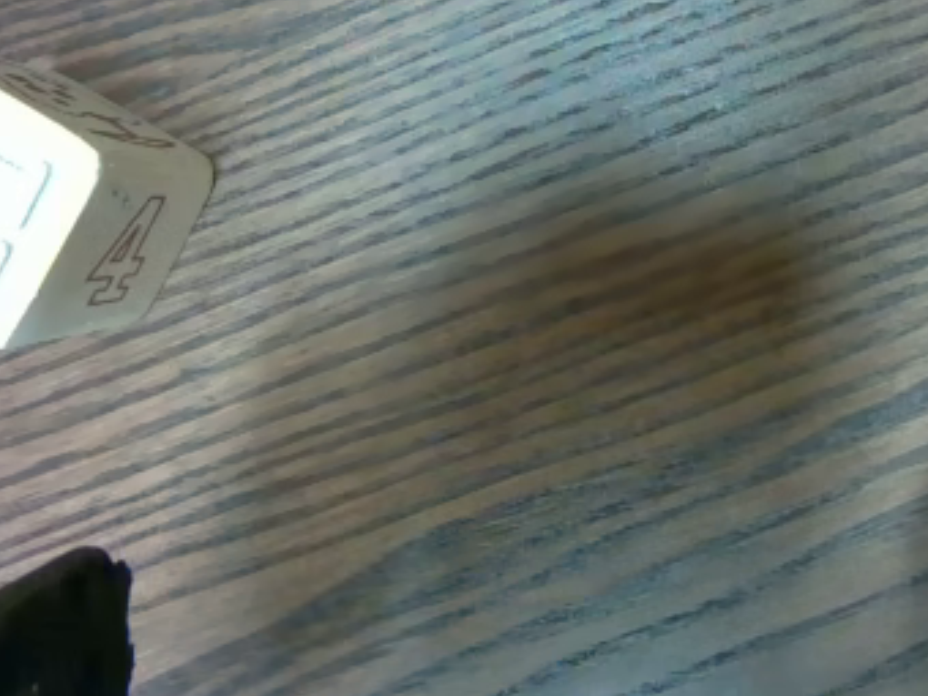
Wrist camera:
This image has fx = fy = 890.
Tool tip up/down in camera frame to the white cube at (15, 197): up
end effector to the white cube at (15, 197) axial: 3.1 centimetres
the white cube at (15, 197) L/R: left
